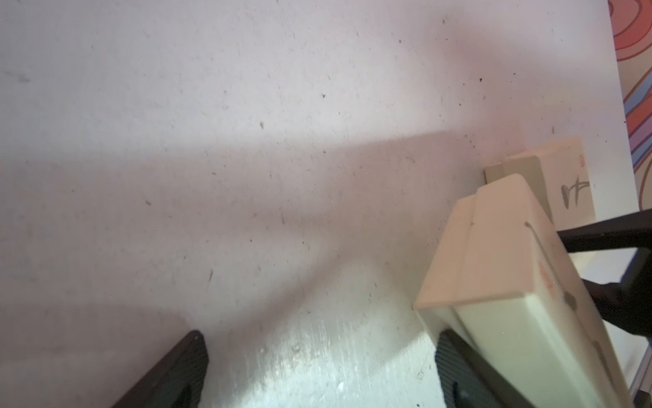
<question>Less than 3 inches between the lens and point (310, 345)?</question>
<answer>no</answer>
<question>Relative to the camera, is point (498, 26) nearer than point (14, 38)?</question>
<answer>no</answer>
<question>Let me check the distance from point (21, 65) to point (310, 345). Give it in inches. Just the number.</question>
<answer>5.2</answer>
<question>Compare point (480, 400) with point (328, 283): which one is closer to the camera?</question>
<answer>point (480, 400)</answer>
